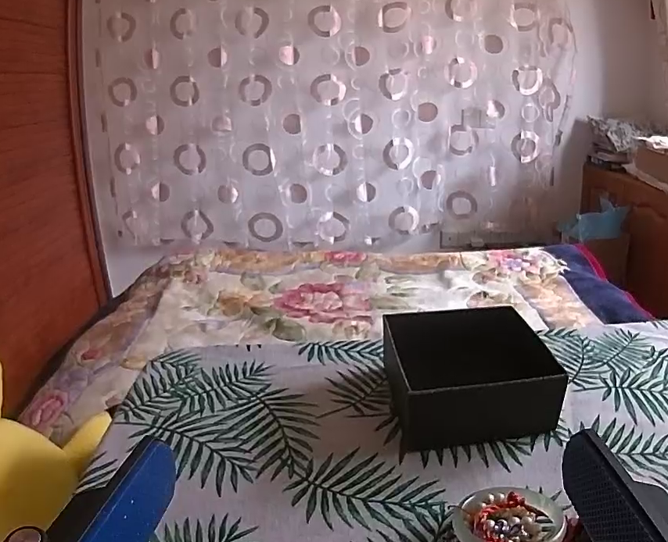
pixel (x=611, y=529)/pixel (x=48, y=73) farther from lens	Pixel (x=48, y=73).
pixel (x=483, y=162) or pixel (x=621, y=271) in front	Pixel (x=621, y=271).
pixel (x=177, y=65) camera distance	6.5 ft.
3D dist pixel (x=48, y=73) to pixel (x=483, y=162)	6.1 ft.
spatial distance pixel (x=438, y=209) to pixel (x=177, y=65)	4.6 ft.
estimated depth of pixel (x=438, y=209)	7.4 ft.
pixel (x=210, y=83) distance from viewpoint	6.6 ft.
